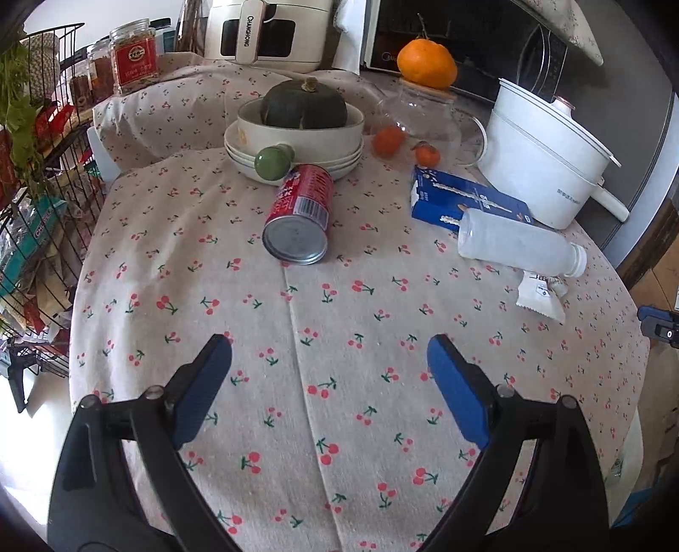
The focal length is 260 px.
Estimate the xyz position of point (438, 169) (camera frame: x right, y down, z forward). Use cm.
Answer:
(17.0, -15.2, 35.7)

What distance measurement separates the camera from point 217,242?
0.714ft

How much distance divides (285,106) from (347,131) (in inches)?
2.76

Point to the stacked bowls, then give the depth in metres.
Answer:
(297,145), 0.230 metres

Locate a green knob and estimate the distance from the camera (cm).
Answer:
[274, 161], 20.1 cm

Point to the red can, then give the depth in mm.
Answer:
(301, 212), 181 mm

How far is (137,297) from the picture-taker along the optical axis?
16.1 centimetres

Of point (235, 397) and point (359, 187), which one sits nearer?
point (235, 397)

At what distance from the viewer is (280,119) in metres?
0.234

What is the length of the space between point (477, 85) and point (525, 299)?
405 millimetres

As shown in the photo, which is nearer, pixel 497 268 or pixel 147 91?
pixel 497 268

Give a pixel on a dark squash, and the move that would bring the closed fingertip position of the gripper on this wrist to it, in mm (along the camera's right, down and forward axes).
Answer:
(304, 104), offset (-25, -203, 101)

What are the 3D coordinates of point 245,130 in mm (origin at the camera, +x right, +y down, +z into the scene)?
(-87, -143, 236)

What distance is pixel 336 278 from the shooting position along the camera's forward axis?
209 mm

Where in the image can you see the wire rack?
(38,204)

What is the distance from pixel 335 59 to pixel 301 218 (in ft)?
1.463

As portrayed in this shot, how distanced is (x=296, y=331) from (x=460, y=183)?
274 mm

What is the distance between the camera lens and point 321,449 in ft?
0.410

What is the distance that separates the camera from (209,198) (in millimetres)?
253

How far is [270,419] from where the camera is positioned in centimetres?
13.3

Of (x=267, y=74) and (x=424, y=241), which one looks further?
(x=267, y=74)

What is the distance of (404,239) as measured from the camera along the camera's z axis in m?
0.250
